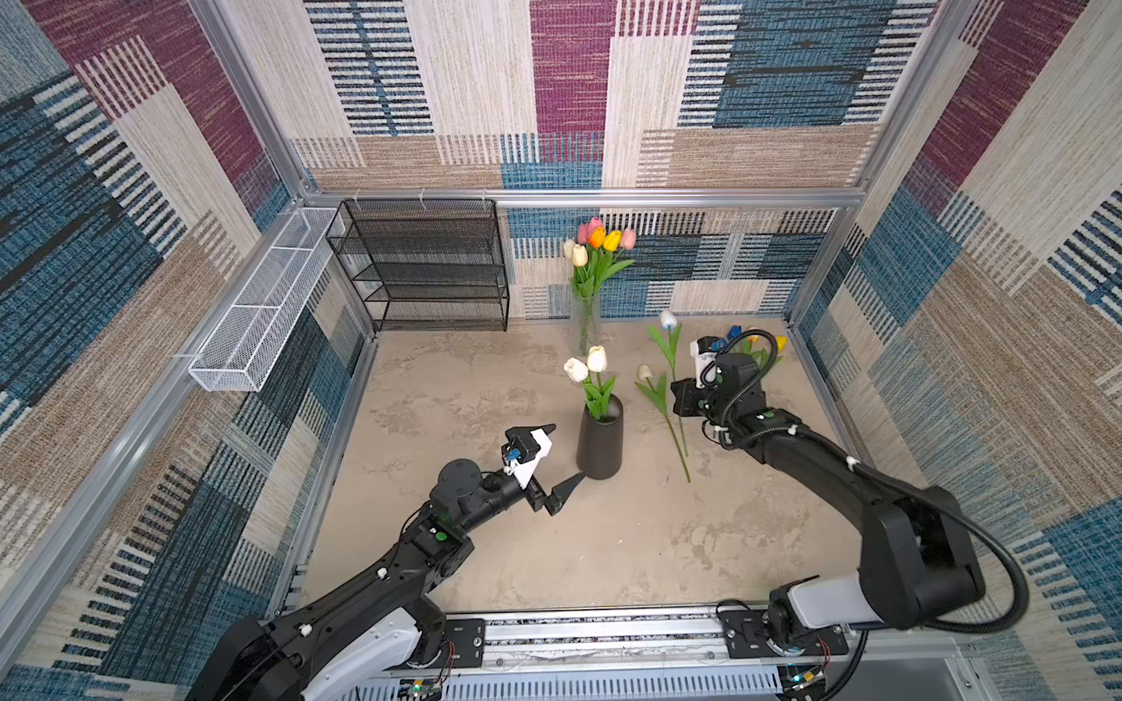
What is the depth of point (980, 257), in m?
0.711
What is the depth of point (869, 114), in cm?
87.7
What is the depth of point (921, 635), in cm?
76.4
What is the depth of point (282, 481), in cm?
87.5
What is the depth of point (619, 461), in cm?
95.8
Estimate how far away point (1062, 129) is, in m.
0.593
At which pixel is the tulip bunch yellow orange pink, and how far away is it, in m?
(602, 263), 0.990 m
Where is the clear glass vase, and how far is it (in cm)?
(588, 311), 106.7 cm
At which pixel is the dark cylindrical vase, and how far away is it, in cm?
(601, 443), 88.4 cm
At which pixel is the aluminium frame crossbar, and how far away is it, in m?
(481, 198), 0.939 m
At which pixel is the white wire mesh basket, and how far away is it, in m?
(242, 348), 0.718 m
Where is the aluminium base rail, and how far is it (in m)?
(652, 653), 0.738 m
